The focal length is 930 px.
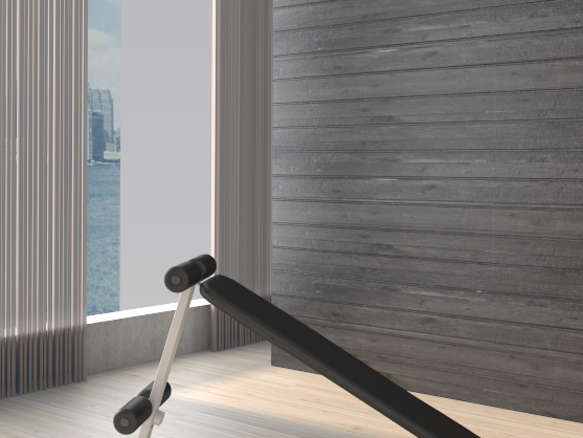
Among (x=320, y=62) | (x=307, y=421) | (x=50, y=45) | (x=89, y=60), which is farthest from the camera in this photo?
(x=89, y=60)

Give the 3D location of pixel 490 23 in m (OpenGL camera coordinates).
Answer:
(0.88, 0.87, -4.13)

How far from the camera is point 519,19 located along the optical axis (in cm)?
405

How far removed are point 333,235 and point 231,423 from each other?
4.01 feet

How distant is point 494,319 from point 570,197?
0.64 m

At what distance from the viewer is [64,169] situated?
4.43 meters

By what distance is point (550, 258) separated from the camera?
13.2 ft

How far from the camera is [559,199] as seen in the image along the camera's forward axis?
3979 mm

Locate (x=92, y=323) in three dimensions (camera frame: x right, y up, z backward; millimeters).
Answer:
(-1007, -527, -4684)

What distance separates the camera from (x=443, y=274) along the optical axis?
4.33 metres

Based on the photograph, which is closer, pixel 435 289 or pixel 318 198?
pixel 435 289

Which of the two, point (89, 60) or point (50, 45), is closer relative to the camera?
point (50, 45)

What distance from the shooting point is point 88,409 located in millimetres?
4046

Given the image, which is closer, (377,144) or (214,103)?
(377,144)

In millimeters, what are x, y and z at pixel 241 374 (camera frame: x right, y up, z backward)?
(-257, -789, -4760)

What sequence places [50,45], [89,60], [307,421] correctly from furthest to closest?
[89,60] > [50,45] > [307,421]

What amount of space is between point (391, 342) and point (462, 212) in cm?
73

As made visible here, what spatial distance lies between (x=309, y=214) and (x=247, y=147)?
85 cm

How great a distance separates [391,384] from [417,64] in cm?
179

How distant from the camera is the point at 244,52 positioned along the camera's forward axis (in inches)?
213

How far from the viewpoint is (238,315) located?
290 cm

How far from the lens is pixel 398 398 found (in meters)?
2.99

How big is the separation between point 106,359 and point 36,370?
0.51 metres
